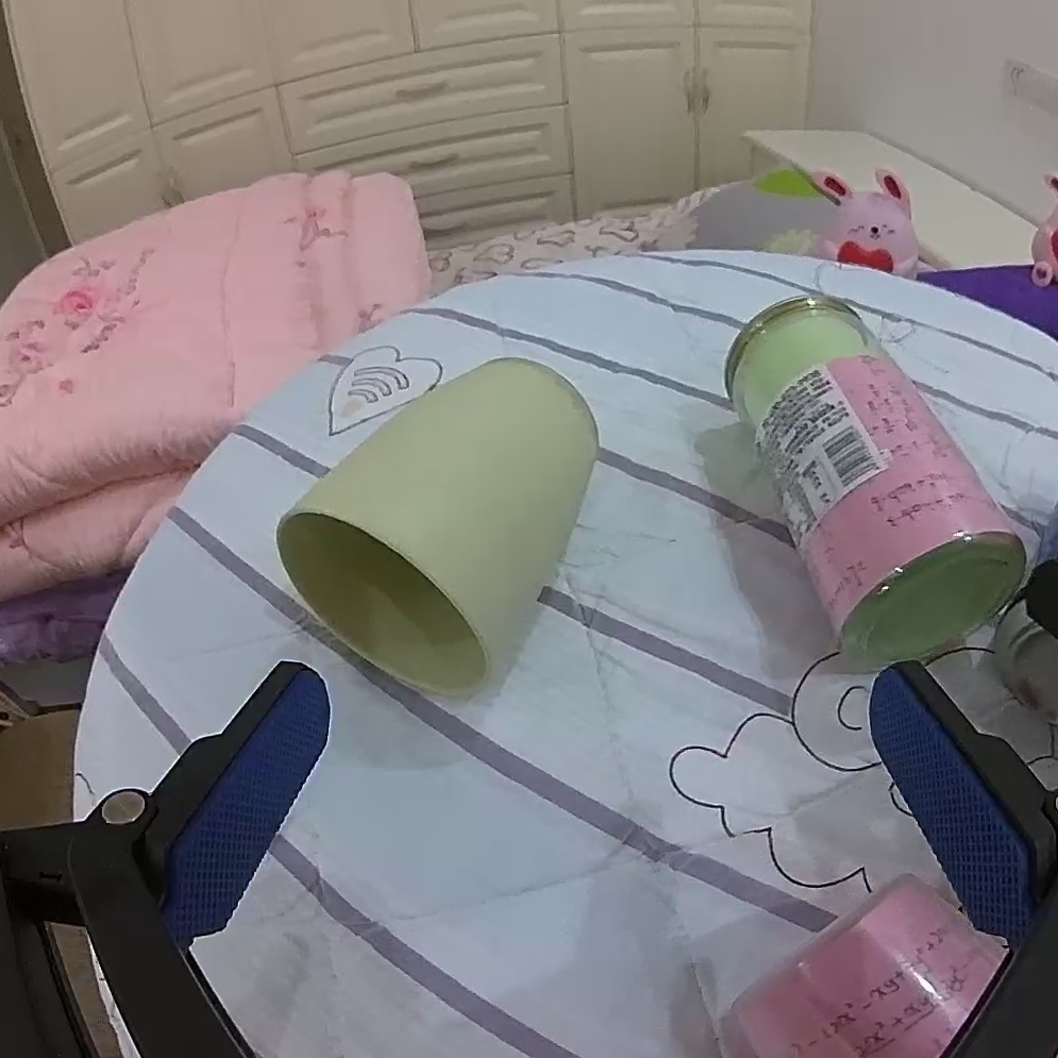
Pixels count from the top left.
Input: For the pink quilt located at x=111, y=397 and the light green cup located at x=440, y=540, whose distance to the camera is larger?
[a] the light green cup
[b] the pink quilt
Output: b
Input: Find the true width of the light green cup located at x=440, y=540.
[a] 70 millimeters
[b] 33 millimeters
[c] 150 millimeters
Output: a
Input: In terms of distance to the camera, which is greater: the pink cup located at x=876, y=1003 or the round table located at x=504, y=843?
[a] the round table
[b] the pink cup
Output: a
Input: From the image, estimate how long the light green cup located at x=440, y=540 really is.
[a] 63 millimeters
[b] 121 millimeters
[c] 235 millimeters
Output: b
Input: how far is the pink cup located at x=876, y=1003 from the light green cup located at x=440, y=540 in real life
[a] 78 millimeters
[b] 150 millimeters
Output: b
